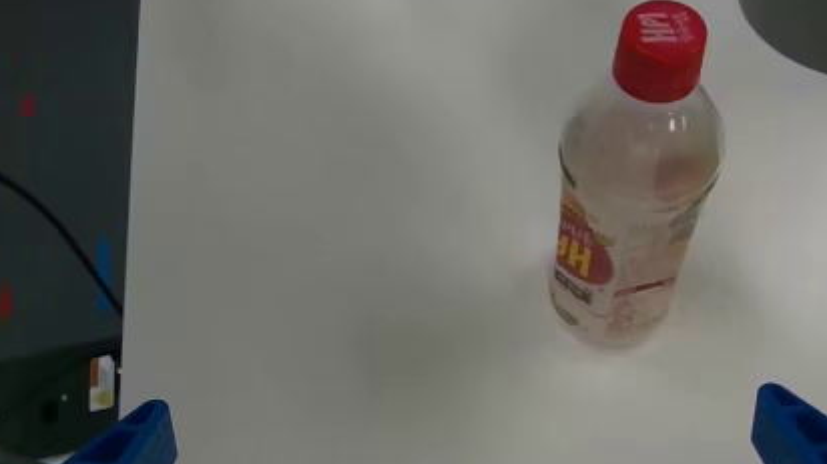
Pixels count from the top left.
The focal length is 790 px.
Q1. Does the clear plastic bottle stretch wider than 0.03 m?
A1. yes

